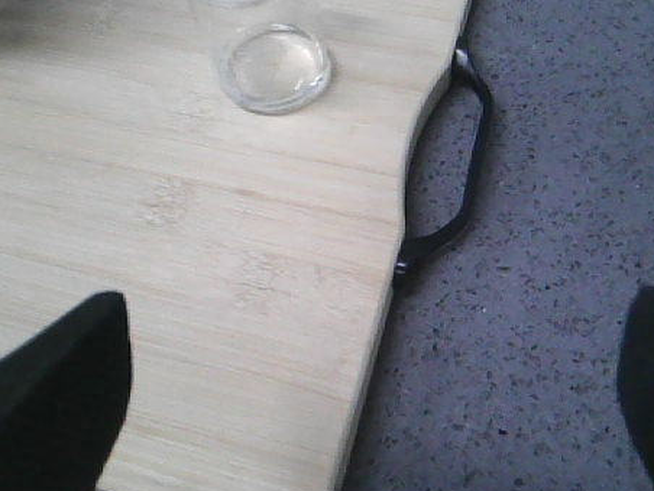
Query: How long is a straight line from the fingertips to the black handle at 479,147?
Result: 158 mm
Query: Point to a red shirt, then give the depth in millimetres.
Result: red shirt not found
